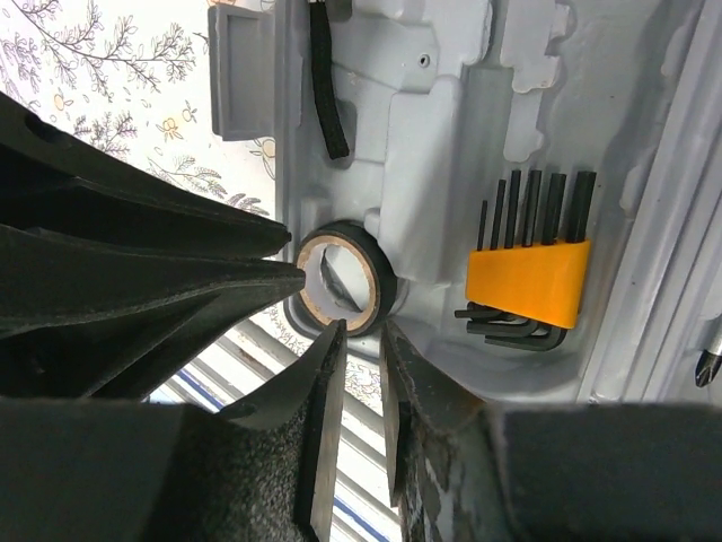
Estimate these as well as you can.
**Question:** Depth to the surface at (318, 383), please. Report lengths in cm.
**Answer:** 9.1 centimeters.

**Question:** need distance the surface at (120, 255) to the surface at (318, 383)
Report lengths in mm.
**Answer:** 54 millimeters.

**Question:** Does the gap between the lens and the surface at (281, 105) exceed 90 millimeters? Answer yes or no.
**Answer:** Yes.

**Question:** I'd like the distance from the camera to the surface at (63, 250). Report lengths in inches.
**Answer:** 3.4 inches.

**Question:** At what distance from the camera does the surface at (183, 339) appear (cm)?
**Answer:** 14.2 centimeters.

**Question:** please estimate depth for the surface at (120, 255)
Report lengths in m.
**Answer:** 0.099 meters.

